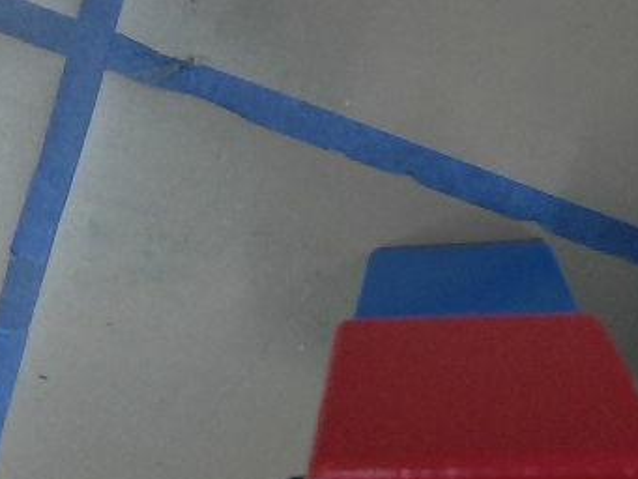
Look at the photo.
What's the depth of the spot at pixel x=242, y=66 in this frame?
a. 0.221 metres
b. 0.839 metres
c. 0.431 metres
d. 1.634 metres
a. 0.221 metres
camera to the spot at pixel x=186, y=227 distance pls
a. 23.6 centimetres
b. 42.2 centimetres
a. 23.6 centimetres
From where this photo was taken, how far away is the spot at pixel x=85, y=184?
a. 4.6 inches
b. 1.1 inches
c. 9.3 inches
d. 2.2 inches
c. 9.3 inches
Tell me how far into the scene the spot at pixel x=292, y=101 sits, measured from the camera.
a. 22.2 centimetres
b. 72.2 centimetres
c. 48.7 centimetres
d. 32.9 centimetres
a. 22.2 centimetres
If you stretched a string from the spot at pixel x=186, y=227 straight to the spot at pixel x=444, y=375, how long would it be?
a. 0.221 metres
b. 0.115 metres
b. 0.115 metres
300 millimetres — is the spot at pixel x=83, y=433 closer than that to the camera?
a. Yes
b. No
a. Yes
